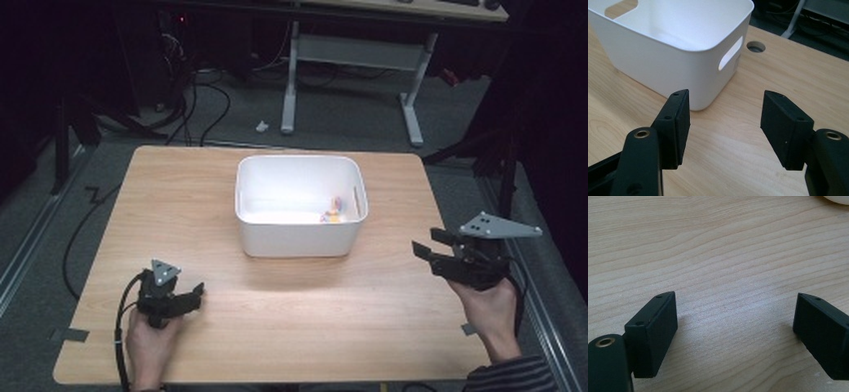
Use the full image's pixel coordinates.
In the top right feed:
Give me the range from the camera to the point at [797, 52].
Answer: 457 mm
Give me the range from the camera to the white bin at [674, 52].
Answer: 220 mm
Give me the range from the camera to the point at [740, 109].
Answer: 342 mm
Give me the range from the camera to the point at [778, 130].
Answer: 87 mm
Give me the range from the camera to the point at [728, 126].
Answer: 317 mm
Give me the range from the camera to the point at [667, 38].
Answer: 450 mm
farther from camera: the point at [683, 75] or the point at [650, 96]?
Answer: the point at [650, 96]
